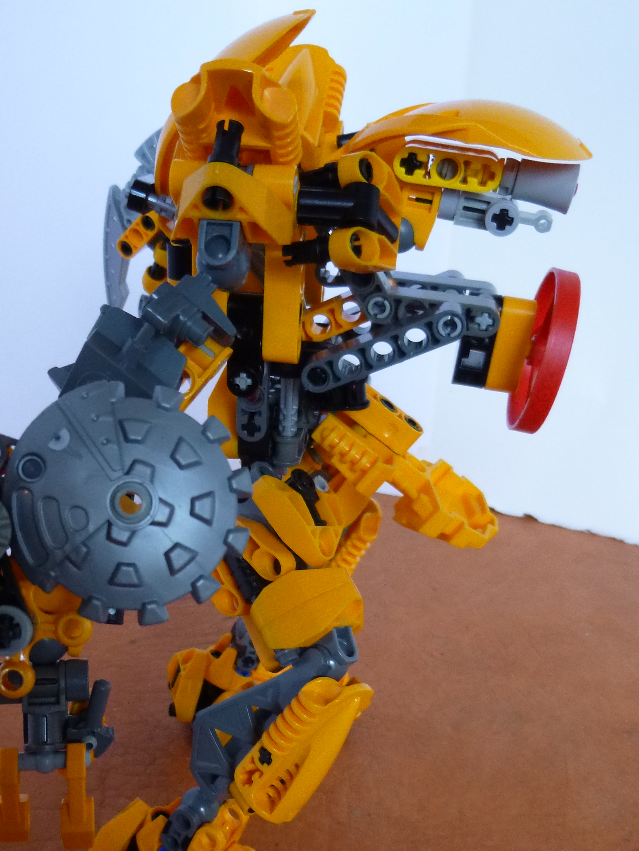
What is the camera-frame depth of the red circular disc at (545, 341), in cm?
22.8
